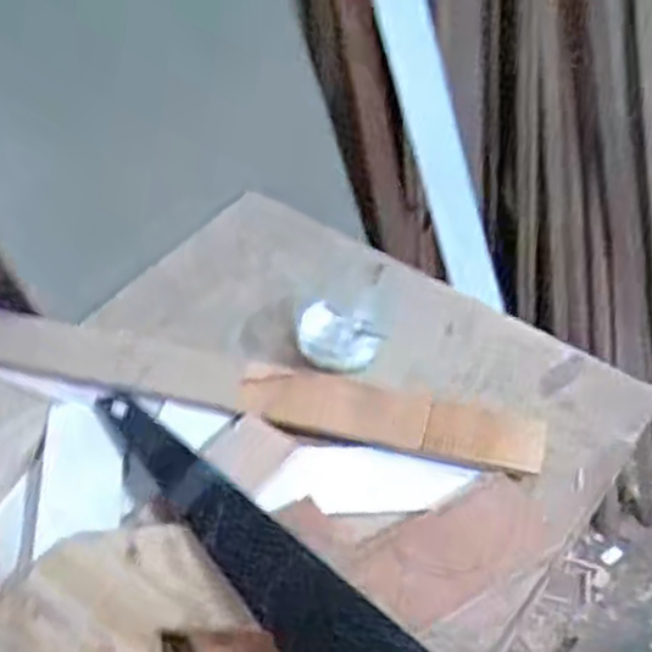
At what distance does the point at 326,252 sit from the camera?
104.6 cm

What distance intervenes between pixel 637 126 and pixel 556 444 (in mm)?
1010

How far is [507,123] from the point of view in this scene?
147.8 cm

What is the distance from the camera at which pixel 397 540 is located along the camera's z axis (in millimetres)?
773

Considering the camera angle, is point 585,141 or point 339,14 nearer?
point 339,14

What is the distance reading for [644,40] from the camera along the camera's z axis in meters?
1.49

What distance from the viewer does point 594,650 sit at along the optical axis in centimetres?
152.0

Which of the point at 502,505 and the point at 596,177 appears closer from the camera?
the point at 502,505

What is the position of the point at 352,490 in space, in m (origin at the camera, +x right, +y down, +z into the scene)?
(0.024, 0.149, 0.807)

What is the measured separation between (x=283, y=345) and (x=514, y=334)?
0.796ft

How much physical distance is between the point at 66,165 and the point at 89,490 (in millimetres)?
583

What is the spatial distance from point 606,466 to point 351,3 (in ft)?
2.11

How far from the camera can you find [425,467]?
2.720 feet

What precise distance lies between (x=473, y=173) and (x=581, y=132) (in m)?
0.22

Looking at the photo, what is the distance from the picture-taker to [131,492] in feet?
2.58

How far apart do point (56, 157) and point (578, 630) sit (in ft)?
3.75

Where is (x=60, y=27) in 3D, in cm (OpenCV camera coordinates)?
(-29.4, -32.9, 106.9)

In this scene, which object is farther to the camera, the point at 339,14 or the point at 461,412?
the point at 339,14

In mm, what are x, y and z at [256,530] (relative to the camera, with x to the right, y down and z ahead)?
(-58, 171, 747)

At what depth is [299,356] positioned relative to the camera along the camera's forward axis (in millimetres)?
915

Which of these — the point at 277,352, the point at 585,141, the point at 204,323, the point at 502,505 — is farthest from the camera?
the point at 585,141

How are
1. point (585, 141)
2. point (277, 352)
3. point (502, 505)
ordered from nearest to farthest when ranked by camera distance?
point (502, 505) → point (277, 352) → point (585, 141)

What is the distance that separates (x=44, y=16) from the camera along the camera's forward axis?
106.1cm
